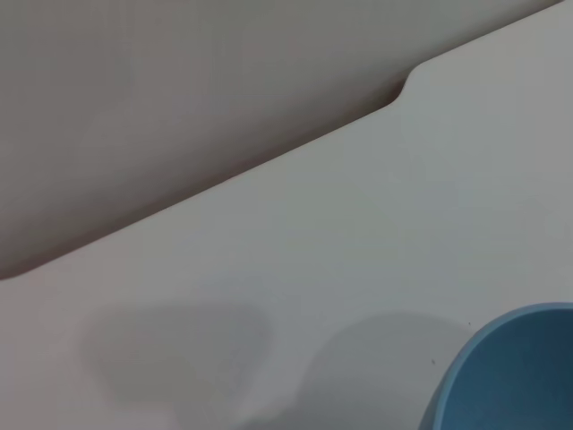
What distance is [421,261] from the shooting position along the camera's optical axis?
0.361m

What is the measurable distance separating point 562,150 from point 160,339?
0.335m

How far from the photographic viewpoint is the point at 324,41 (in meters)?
0.391

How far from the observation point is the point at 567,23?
1.747 feet

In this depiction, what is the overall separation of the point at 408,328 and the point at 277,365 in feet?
0.273

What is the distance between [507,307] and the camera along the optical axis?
0.346 m

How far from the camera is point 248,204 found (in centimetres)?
37.7

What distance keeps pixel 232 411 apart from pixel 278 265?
0.095 metres

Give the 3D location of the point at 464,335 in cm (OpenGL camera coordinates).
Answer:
(11.1, -7.2, -33.3)

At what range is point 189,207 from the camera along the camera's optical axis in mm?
372

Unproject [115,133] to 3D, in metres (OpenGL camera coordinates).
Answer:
(-0.104, 0.053, -0.345)

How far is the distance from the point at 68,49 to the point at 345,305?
21.2 centimetres

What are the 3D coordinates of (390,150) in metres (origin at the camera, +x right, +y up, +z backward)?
(0.084, 0.051, -0.417)

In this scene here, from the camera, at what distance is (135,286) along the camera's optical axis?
0.335m

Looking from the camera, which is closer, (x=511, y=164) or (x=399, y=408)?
(x=399, y=408)

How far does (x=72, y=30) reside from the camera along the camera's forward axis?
0.274 metres

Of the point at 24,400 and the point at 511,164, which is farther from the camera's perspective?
the point at 511,164

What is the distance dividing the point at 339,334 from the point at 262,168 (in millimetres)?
136

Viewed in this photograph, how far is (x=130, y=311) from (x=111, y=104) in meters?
0.123

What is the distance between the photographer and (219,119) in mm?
391
